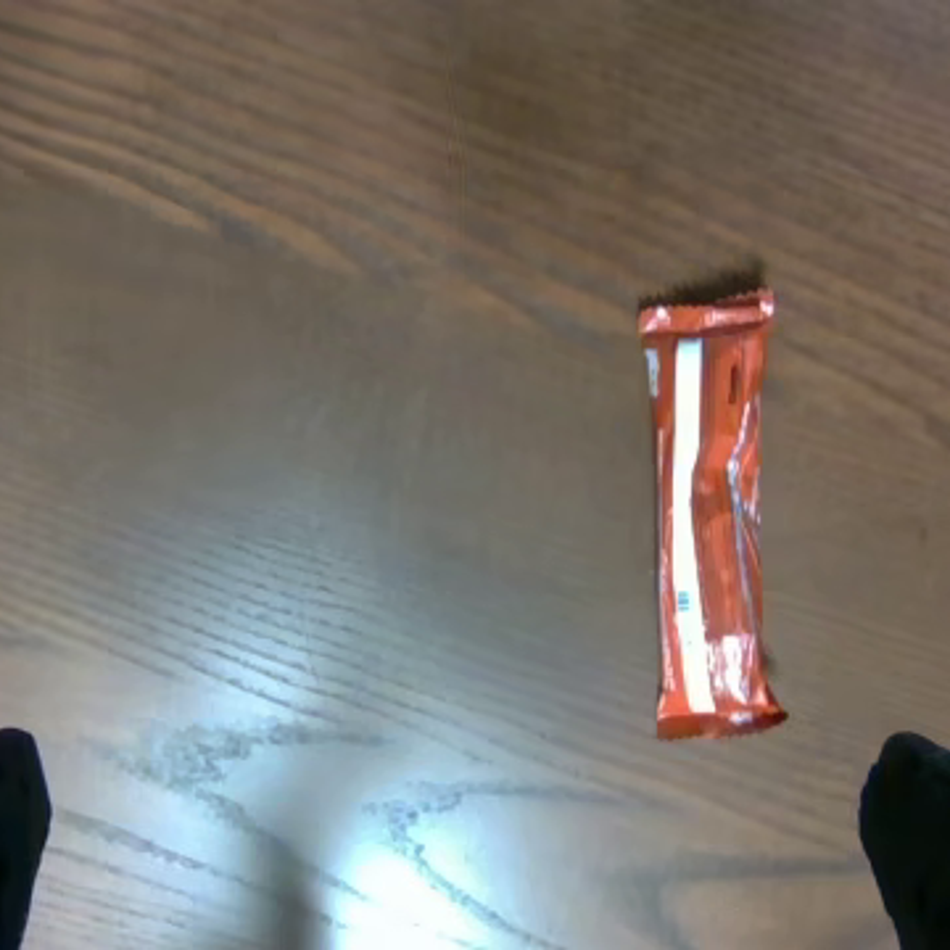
For the fingers to line up with the red wrapper at <705, 341>, the hand should shift 10cm to the right.
Only counting the approach direction, the red wrapper at <705, 341> is forward of the fingertip plane by 26cm.
